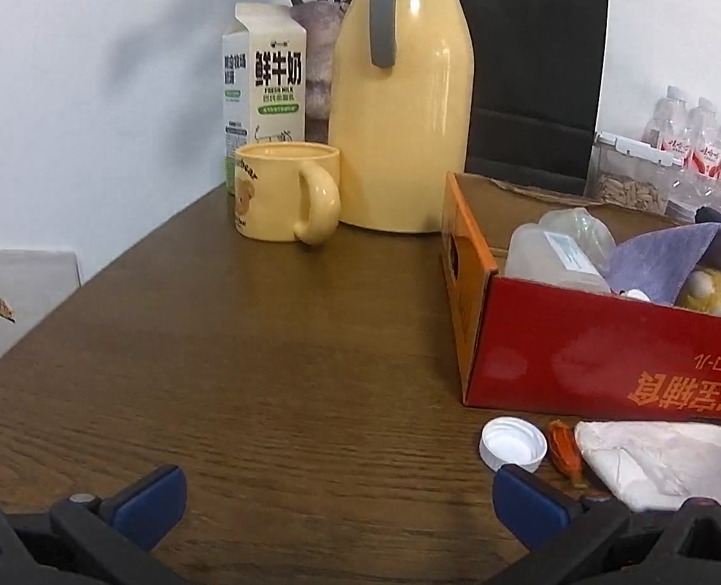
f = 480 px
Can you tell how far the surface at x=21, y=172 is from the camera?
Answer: Approx. 736 mm.
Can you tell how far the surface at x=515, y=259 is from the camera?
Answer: Approx. 283 mm.
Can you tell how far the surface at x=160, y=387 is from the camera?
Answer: Approx. 226 mm.
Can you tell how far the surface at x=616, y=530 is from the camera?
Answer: Approx. 73 mm.
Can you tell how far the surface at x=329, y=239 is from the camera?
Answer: Approx. 431 mm.
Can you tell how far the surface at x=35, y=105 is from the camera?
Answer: Approx. 681 mm.
